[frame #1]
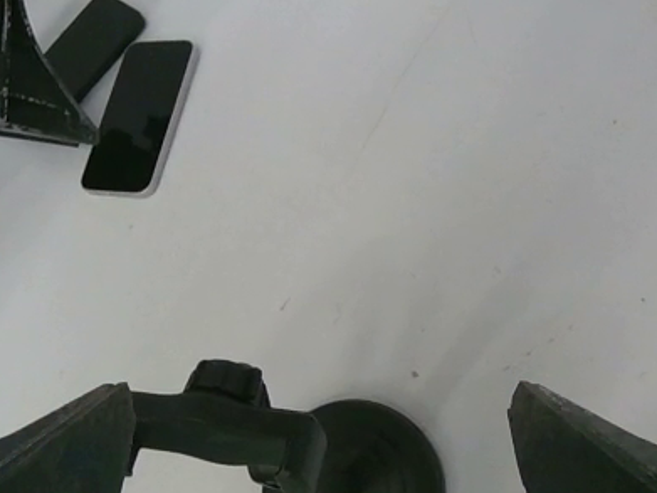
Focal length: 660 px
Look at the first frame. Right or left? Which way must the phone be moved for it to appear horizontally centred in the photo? right
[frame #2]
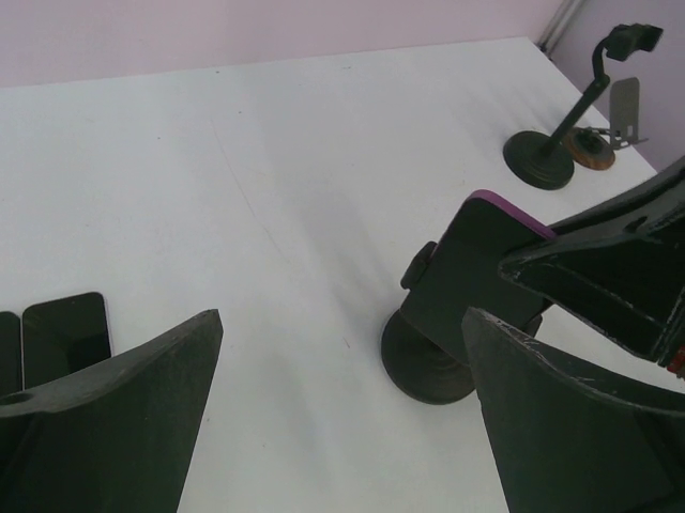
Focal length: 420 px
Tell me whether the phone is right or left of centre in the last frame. left
